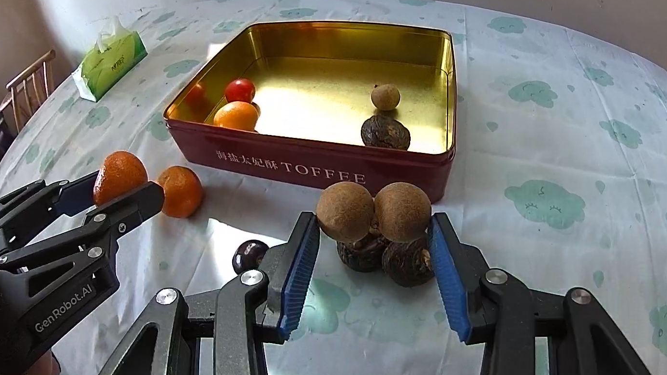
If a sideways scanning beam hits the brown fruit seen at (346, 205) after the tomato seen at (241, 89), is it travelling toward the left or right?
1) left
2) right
2
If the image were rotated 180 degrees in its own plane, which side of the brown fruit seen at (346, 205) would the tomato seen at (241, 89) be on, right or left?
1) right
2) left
1
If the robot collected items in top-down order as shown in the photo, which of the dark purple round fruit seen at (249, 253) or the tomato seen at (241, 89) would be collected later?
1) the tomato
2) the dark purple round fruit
2
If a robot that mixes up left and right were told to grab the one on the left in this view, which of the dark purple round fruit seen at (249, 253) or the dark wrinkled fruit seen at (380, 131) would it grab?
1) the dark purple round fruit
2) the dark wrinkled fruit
2
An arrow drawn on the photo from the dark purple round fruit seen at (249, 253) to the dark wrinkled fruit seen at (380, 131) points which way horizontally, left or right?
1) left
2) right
2
